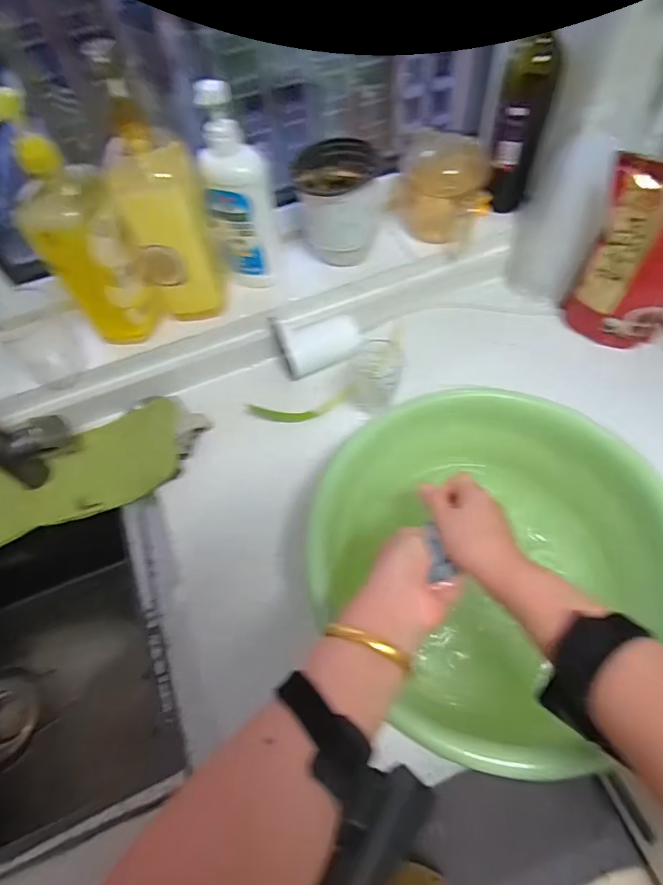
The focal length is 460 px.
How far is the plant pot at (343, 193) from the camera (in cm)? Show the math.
Opposite edges: (337, 137), (337, 266)
True size ≈ 18.7 cm
Size in pixels = 266 − 137 = 129 px
Depth = focal length × true size ÷ size in pixels = 460 × 18.7 ÷ 129 = 66.7 cm
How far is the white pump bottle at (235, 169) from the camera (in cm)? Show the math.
Opposite edges: (214, 79), (260, 286)
True size ≈ 27.2 cm
Size in pixels = √((260 − 214)² + (286 − 79)²) = 212 px
Depth = focal length × true size ÷ size in pixels = 460 × 27.2 ÷ 212 = 59.0 cm
